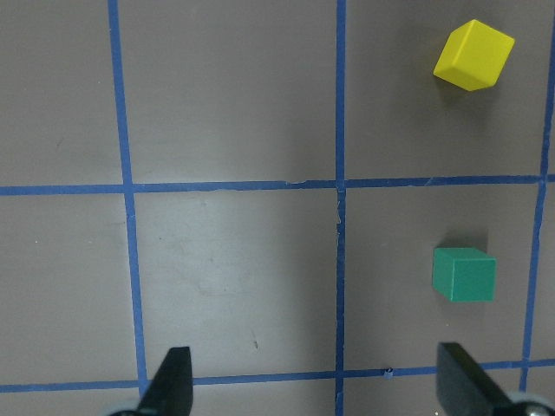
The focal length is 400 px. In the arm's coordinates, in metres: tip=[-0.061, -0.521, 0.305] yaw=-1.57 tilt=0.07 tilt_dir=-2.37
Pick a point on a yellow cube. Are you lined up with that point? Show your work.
Yellow cube: at (474, 56)
Spot straight below the gripper: (276, 217)
Offset right in the image ≈ 0.198 m
Offset up in the image ≈ 0.168 m
Image right, in the arm's axes = (cos(yaw), sin(yaw)) = (cos(-1.57), sin(-1.57)) = (0.001, -1.000)
Image up, in the arm's axes = (-sin(yaw), cos(yaw)) = (1.000, 0.001)
Move = offset right * image right + offset up * image up = 0.198 * (0.001, -1.000) + 0.168 * (1.000, 0.001) = (0.168, -0.198) m
New position = tip + move = (-0.061, -0.521) + (0.168, -0.198) = (0.107, -0.719) m
Length of the move = sqrt(0.168^2 + (-0.198)^2) = 0.260 m
Lined up (within 0.02 m)? 0.260 >= 0.02, so no
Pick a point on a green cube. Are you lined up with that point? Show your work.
Green cube: at (464, 274)
Spot straight below the gripper: (276, 217)
Offset right in the image ≈ 0.201 m
Offset up in the image ≈ -0.059 m
Image right, in the arm's axes = (cos(yaw), sin(yaw)) = (cos(-1.57), sin(-1.57)) = (0.001, -1.000)
Image up, in the arm's axes = (-sin(yaw), cos(yaw)) = (1.000, 0.001)
Move = offset right * image right + offset up * image up = 0.201 * (0.001, -1.000) + (-0.059) * (1.000, 0.001) = (-0.059, -0.201) m
New position = tip + move = (-0.061, -0.521) + (-0.059, -0.201) = (-0.120, -0.722) m
Length of the move = sqrt((-0.059)^2 + (-0.201)^2) = 0.209 m
Lined up (within 0.02 m)? 0.209 >= 0.02, so no
